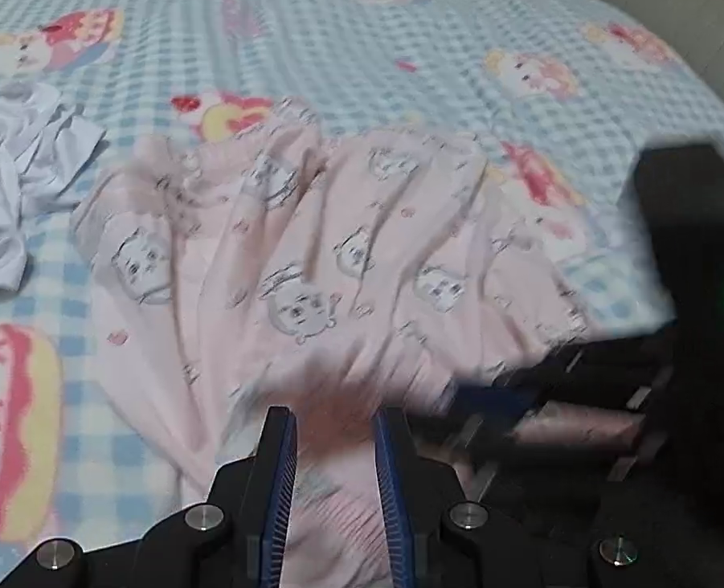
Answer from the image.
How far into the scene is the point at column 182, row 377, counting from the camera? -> 0.230 m
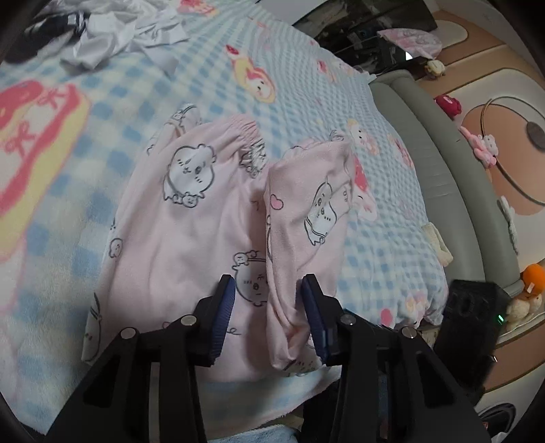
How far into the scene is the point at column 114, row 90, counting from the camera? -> 0.096 m
